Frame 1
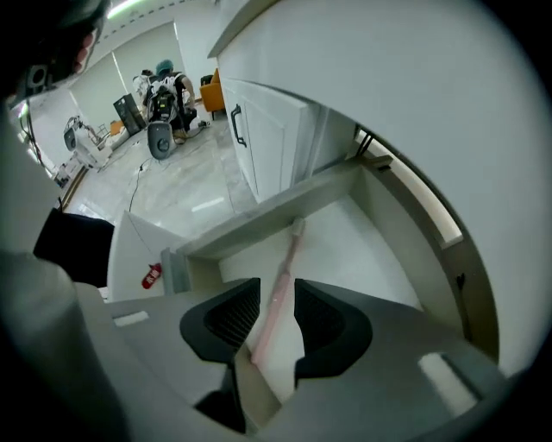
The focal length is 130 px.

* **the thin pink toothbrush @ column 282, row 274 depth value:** 14.4 centimeters
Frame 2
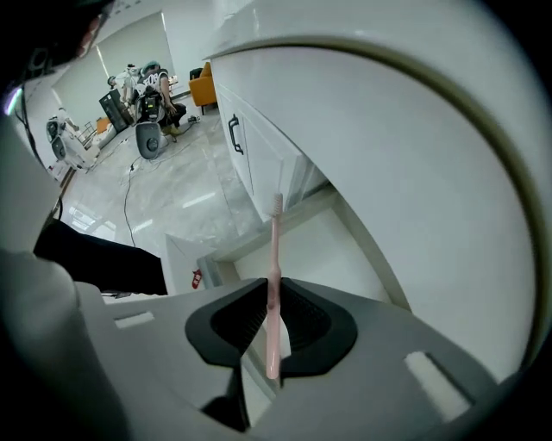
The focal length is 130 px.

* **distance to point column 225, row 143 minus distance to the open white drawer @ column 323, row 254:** 91.5 centimeters
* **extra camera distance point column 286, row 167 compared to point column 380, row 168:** 10.9 centimeters
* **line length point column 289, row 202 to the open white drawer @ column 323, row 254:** 10.8 centimeters
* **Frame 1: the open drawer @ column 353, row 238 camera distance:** 15.1 centimeters
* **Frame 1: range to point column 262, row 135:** 20.2 centimeters
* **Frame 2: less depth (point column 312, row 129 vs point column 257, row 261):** point column 312, row 129
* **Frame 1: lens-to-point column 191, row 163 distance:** 103.9 centimeters
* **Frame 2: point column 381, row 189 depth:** 7.3 centimeters
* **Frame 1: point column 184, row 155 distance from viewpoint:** 112.0 centimeters
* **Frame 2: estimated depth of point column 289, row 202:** 22.2 centimeters
